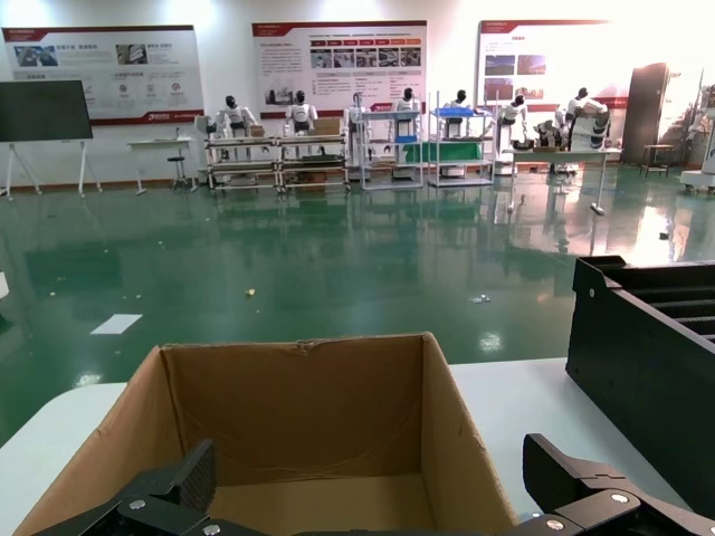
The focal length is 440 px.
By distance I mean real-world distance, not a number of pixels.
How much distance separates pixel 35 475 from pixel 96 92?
7337 millimetres

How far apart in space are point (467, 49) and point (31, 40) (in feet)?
20.820

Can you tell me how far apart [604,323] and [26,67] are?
26.218 feet

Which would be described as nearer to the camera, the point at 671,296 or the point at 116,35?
the point at 671,296

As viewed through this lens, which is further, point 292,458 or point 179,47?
point 179,47

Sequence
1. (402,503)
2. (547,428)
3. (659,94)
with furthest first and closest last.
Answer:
(659,94)
(547,428)
(402,503)

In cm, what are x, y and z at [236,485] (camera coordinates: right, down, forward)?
(-11.5, 21.4, 42.4)

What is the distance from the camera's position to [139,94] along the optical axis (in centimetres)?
641.9

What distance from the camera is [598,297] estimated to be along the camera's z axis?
1.655ft

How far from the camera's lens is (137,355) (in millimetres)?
2416

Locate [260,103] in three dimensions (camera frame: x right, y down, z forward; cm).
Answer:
(-152.8, -265.4, 712.9)

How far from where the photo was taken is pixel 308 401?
1.313 ft

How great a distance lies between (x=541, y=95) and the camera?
22.556ft

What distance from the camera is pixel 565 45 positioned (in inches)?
263.81

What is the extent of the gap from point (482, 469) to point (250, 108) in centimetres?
759.3

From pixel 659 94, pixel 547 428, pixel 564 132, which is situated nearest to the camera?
pixel 547 428

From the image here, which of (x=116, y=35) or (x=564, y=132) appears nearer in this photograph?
(x=564, y=132)

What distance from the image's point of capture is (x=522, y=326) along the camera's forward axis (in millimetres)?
2542

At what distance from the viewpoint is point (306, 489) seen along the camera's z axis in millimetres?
416

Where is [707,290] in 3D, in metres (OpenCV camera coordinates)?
(0.433, 0.031, 0.532)

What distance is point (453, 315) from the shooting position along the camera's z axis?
270.3 cm

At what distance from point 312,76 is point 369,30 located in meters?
1.138

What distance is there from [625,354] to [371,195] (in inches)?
231.18
